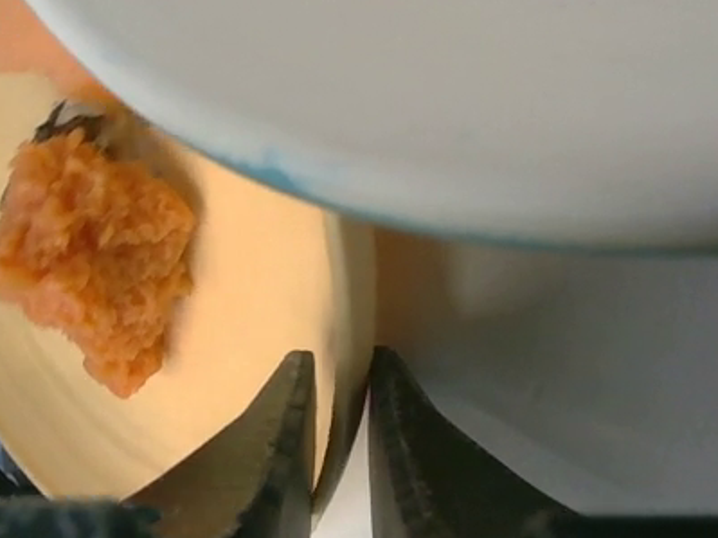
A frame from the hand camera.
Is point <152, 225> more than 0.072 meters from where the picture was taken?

yes

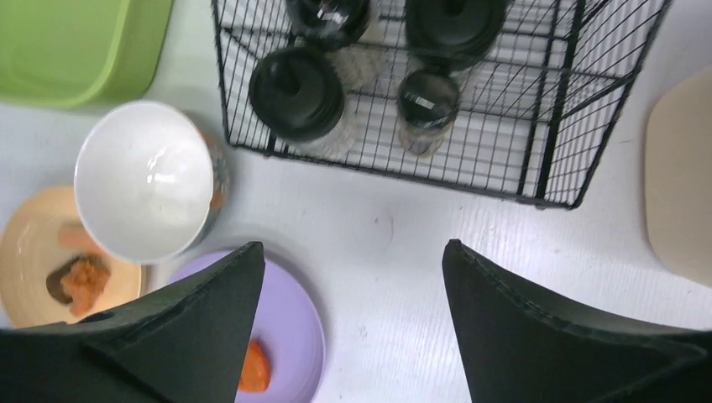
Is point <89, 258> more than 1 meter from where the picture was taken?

no

